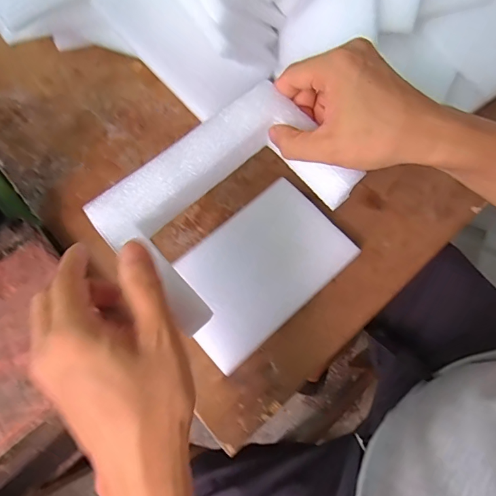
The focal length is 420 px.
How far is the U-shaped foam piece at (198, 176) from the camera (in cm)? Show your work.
Opposite edges: (114, 252), (290, 100)
True size ≈ 17.4 cm
Size in pixels = sqrt((290 - 114)^2 + (252 - 100)^2) = 233 px
Distance from the camera = focal length * true size / size in pixels = 420 * 17.4 / 233 = 31.4 cm
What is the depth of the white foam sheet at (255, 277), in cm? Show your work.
Opposite edges: (193, 337), (324, 215)
True size ≈ 17.3 cm
Size in pixels = sqrt((324 - 193)^2 + (337 - 215)^2) = 179 px
Distance from the camera = focal length * true size / size in pixels = 420 * 17.3 / 179 = 40.6 cm
